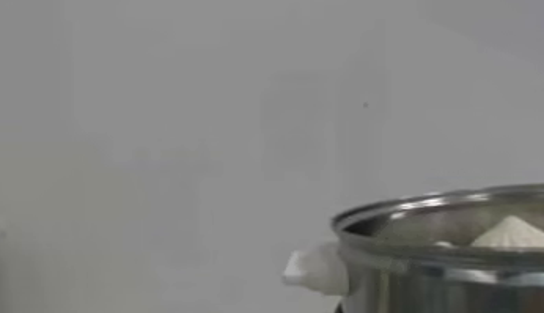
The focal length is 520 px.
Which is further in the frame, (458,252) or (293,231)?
(293,231)

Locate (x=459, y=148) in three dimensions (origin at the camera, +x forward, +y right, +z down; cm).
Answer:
(62.0, 21.5, -0.7)

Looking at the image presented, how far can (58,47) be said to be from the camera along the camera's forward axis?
0.63 m

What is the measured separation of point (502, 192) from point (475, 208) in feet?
0.09

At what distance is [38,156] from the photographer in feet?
2.08

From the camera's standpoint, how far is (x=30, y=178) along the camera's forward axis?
63.6 centimetres

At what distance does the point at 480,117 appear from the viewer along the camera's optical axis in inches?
24.34

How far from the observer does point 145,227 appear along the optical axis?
2.077ft

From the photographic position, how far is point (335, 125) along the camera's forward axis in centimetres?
62.4

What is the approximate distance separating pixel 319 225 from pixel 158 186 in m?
0.20

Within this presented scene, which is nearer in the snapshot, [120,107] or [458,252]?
[458,252]

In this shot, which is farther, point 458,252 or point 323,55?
point 323,55

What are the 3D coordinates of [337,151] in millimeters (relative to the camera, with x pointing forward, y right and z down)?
(625, 76, -4)

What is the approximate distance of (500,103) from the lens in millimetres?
617

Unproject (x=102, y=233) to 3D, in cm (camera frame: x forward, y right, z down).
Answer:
(63.4, -21.5, 9.7)

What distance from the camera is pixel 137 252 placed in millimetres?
634

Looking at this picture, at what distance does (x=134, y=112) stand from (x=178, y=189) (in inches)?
4.27

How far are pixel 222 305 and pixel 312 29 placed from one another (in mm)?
350

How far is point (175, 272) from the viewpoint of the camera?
63.3cm

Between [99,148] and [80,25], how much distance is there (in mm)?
150

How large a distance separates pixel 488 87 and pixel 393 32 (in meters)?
0.12
